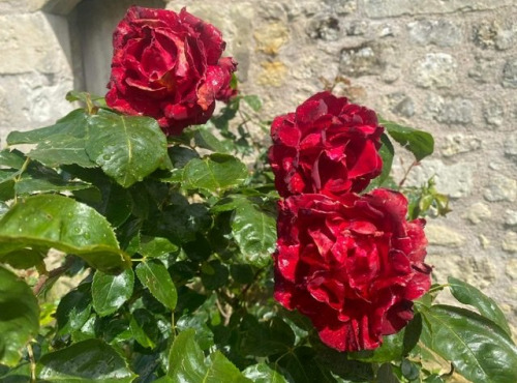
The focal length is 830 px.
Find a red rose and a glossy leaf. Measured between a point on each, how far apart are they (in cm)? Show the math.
Red rose: at (351, 265), depth ≈ 56.9 cm
Glossy leaf: at (58, 141), depth ≈ 64.3 cm
Difference across the image ≈ 23.8 cm
Depth difference = 64.3 - 56.9 = 7.4 cm
Distance = √(difference across the image² + depth difference²) = √(23.8² + 7.4²) = 24.9 cm
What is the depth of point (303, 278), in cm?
58.4
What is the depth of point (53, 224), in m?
0.467
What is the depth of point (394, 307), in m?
0.581
